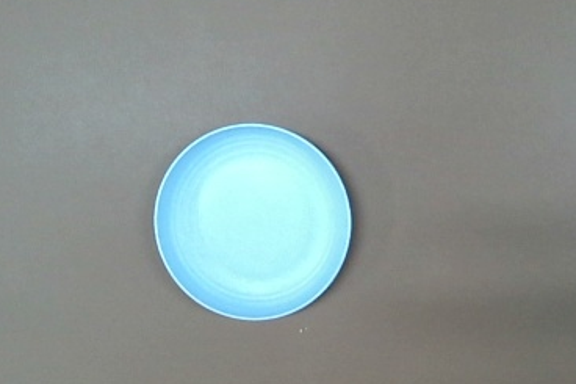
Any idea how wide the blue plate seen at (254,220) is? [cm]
19.9 centimeters.

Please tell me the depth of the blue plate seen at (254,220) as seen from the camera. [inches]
24.7 inches.

